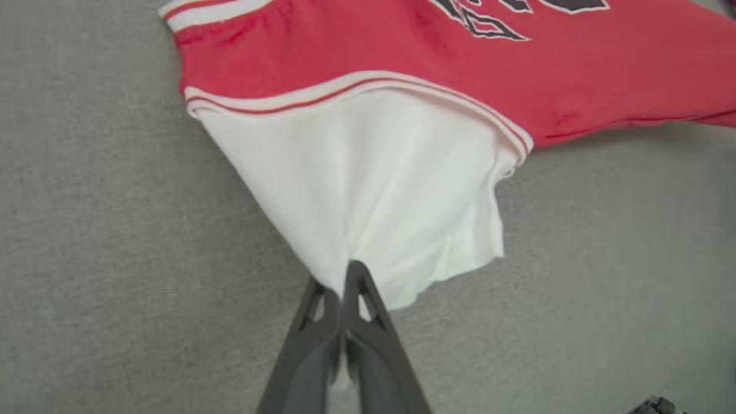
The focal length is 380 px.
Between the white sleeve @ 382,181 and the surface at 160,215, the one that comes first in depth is the white sleeve @ 382,181.
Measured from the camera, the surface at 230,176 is 18.9 centimeters away.
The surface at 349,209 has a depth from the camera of 13.0 centimeters.
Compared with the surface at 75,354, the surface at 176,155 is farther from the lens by 3.3 centimeters.
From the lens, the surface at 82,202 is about 16.5 centimeters away.
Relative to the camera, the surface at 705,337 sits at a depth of 30.3 centimeters.
